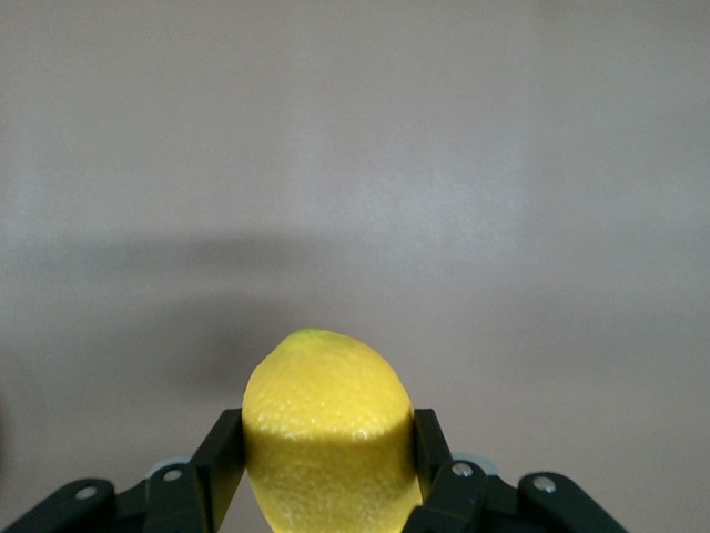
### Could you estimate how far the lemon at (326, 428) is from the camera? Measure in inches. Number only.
5.3

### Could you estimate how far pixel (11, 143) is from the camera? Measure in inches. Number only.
13.4

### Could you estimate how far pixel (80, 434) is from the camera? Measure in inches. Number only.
13.9

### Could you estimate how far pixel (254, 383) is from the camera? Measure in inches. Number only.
6.0

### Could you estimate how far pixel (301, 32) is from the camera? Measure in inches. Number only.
13.7

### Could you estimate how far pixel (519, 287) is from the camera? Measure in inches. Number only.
14.4

